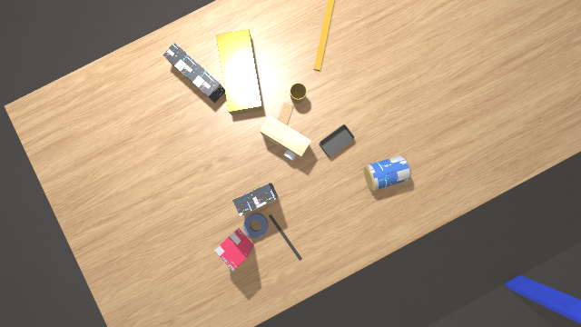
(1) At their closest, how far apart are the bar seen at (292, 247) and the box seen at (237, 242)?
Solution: 82 millimetres.
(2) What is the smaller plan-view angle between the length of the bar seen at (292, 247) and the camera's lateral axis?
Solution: 55 deg.
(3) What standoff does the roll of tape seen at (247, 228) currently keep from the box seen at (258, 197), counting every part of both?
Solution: 12 millimetres.
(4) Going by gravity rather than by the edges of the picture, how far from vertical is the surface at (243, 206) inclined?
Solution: 90 deg.
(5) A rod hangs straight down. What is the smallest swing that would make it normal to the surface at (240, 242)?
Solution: 90 deg.
